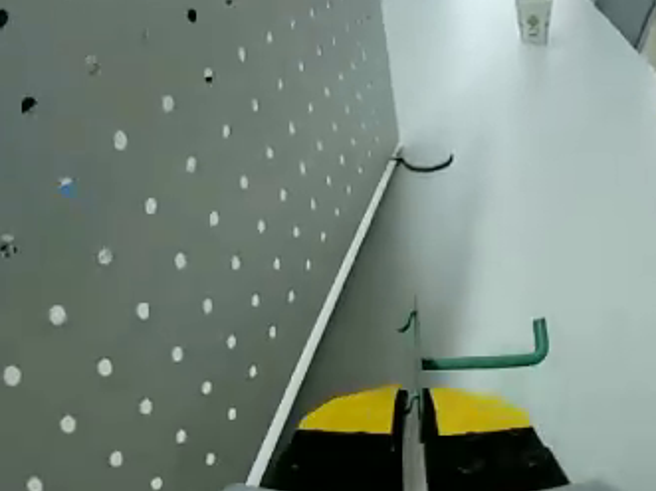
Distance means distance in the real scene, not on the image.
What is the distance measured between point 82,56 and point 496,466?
5.71 inches

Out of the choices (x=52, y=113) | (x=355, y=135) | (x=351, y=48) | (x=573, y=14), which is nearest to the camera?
(x=52, y=113)

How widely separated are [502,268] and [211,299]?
0.663 feet

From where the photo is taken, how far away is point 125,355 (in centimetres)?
13.1

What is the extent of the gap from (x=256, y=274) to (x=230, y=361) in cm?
4.5

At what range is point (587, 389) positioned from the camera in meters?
0.20

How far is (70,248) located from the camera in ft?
0.36

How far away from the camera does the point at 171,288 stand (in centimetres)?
15.2

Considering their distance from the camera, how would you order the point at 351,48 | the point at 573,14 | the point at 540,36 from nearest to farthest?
the point at 351,48 < the point at 540,36 < the point at 573,14

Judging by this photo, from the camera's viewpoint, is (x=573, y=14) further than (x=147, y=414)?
Yes

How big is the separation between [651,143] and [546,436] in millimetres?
345

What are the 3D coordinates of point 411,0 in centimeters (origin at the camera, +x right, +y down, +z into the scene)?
(23.1, -74.2, 110.3)

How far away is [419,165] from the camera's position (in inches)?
15.72

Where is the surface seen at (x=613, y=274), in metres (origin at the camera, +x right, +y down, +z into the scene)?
(0.197, 0.026, 0.244)

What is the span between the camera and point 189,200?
157mm

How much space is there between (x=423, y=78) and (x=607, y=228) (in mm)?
393

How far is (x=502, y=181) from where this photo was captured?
351 mm

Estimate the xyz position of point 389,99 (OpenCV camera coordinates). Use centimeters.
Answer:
(5.6, -13.8, 37.9)

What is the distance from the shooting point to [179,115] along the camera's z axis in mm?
145

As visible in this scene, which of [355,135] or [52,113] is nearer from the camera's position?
[52,113]

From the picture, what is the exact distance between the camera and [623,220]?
0.909 feet

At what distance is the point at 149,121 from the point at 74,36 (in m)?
0.04
